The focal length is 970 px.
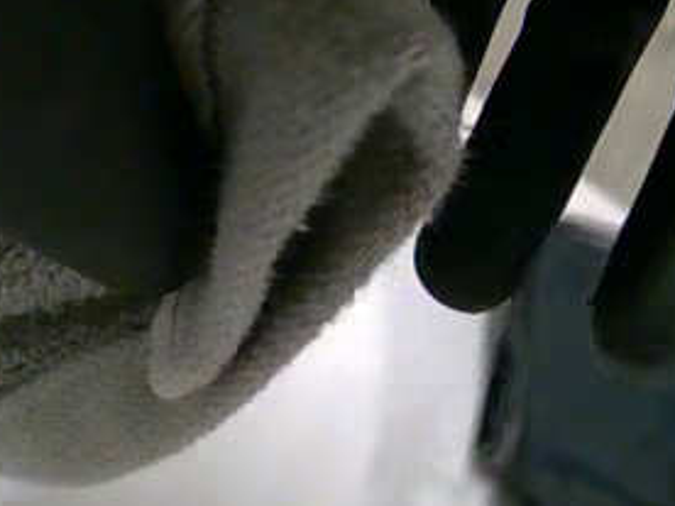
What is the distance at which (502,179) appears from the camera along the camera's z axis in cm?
13.3

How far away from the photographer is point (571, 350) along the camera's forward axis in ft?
1.16

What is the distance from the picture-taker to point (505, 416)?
33.7cm

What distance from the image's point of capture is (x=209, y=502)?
0.27 meters

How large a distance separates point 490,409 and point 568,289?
0.06 metres

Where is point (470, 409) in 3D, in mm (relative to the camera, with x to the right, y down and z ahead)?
(52, 61, 373)

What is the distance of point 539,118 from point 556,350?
23.1cm

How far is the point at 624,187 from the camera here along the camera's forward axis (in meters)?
0.66

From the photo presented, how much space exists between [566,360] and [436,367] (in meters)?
0.06

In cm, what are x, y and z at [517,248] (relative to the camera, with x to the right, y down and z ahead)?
(2.5, -0.1, 13.4)

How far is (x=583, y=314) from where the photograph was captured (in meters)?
0.37

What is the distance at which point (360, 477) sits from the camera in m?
0.32

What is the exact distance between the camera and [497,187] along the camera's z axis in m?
0.13

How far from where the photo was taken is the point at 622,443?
33.0 centimetres

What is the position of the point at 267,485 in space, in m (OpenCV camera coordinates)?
(-0.021, 0.071, 0.290)
